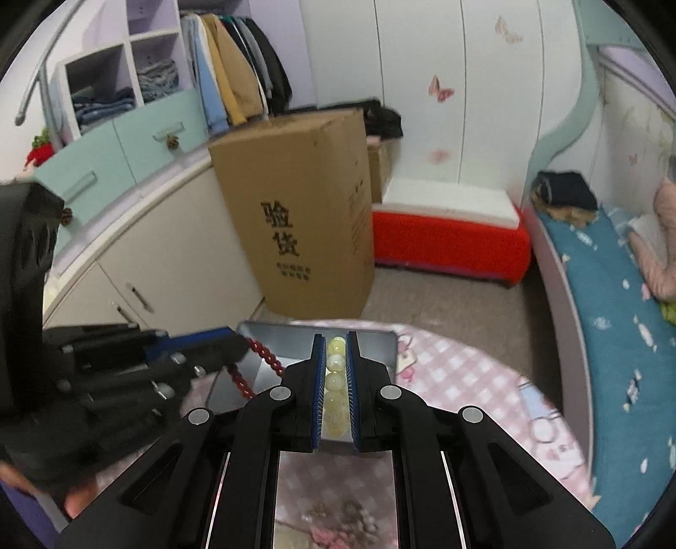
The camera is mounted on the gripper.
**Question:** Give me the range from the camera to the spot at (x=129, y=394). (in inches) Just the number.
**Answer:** 2.8

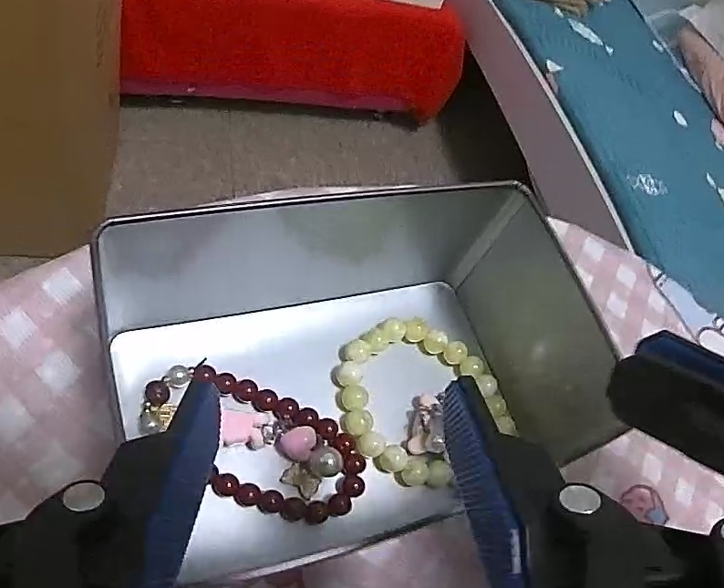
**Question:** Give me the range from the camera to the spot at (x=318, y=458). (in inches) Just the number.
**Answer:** 7.3

